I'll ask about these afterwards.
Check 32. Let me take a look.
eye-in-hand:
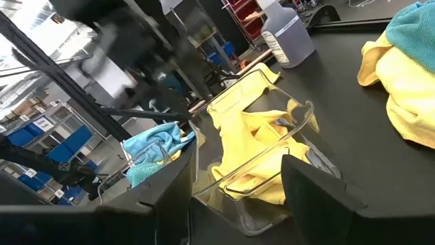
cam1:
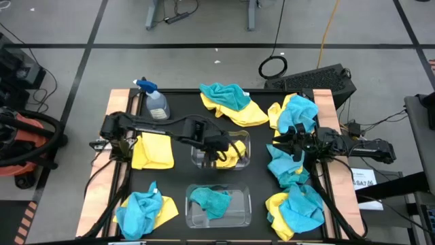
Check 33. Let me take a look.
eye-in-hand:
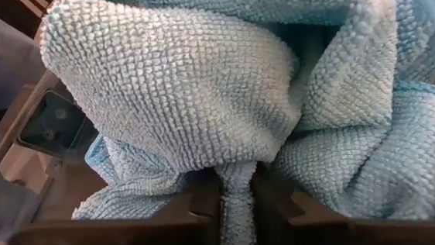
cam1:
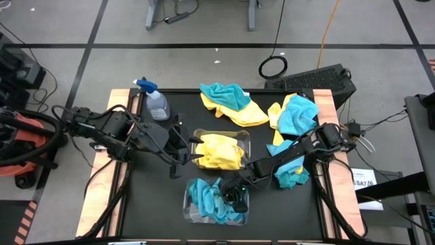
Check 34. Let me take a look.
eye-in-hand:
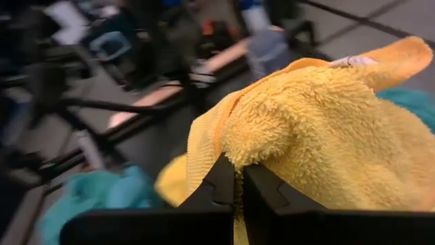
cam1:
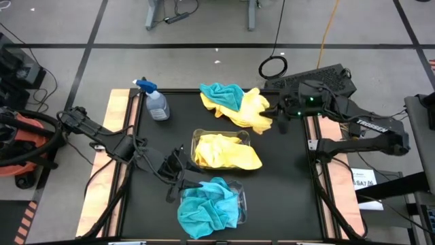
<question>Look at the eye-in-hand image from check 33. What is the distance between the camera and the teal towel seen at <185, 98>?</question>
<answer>7.2 cm</answer>
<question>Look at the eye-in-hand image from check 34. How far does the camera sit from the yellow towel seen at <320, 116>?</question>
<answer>9.1 cm</answer>
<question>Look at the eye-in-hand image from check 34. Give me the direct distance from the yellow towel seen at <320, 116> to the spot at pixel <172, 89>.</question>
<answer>77.1 cm</answer>
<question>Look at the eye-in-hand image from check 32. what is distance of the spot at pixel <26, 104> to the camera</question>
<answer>381.5 cm</answer>
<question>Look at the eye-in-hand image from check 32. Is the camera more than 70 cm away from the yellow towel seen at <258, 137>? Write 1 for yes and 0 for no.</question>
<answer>0</answer>
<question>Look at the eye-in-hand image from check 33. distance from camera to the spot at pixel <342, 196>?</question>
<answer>8.7 cm</answer>
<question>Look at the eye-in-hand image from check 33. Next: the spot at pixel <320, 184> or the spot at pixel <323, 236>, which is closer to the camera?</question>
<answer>The spot at pixel <323, 236></answer>
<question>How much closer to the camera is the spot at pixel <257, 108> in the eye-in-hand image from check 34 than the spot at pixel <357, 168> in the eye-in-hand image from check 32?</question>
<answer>16.3 cm</answer>
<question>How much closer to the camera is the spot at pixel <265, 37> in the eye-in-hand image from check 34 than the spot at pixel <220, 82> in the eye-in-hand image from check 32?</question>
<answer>22.4 cm</answer>
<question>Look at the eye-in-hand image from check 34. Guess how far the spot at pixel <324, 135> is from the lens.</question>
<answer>9.0 cm</answer>
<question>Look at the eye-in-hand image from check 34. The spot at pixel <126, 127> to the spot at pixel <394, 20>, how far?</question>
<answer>236.9 cm</answer>
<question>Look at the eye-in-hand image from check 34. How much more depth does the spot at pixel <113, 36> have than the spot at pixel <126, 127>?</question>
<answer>160.5 cm</answer>
